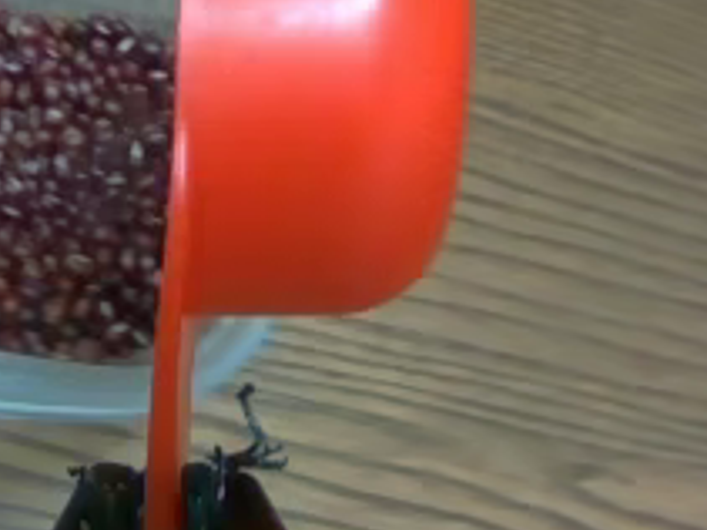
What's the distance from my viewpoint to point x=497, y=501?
Roughly 36.0 centimeters.
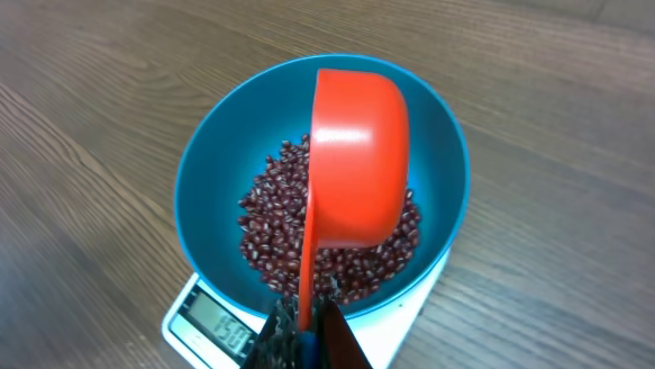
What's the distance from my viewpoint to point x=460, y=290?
Roughly 26.0 centimeters.
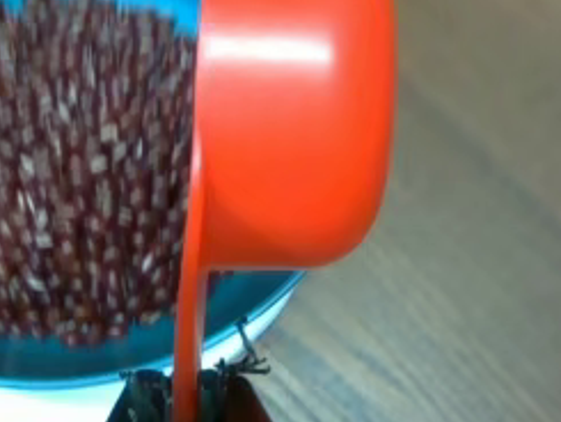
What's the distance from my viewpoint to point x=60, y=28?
Roughly 25.1 centimeters.
